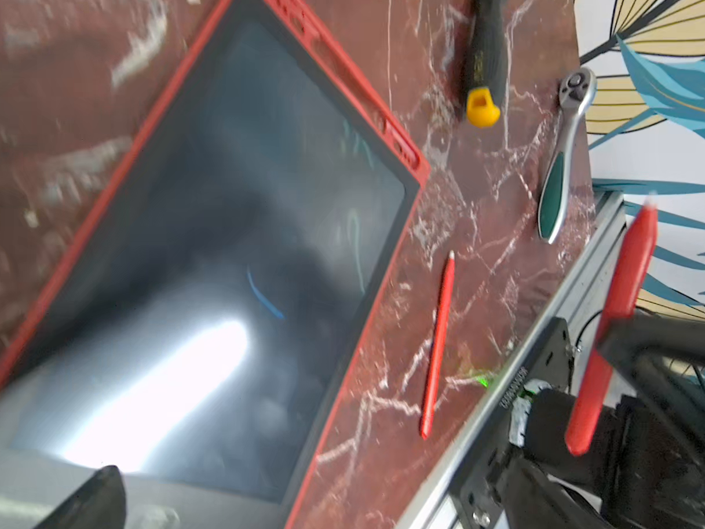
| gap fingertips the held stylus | 5.3 inches |
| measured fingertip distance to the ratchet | 13.9 inches |
